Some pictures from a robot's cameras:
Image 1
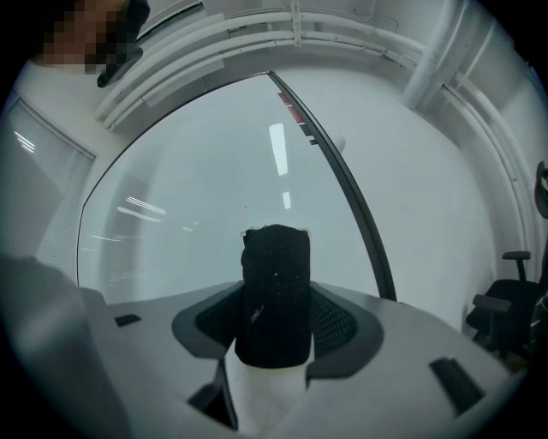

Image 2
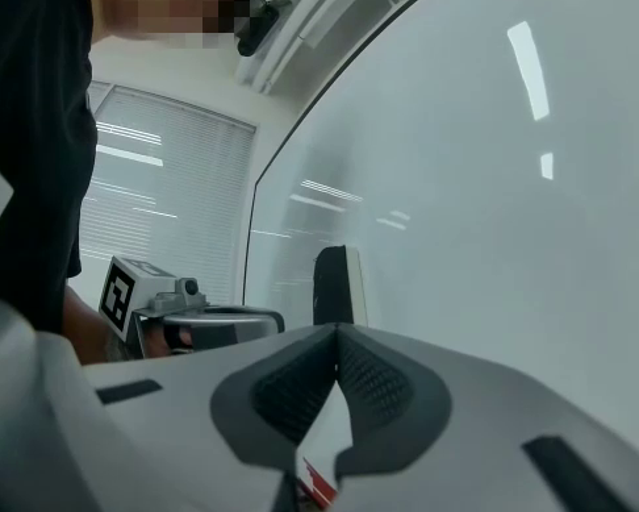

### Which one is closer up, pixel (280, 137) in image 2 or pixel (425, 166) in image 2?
pixel (425, 166) in image 2

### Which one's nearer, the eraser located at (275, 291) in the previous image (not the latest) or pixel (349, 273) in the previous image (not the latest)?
the eraser located at (275, 291) in the previous image (not the latest)

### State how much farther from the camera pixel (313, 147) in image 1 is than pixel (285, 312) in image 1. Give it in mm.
92 mm

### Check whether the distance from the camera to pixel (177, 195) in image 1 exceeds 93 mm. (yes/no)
yes

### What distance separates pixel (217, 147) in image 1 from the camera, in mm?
194 mm

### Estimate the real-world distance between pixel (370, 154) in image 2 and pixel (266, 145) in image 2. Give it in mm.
1351 mm

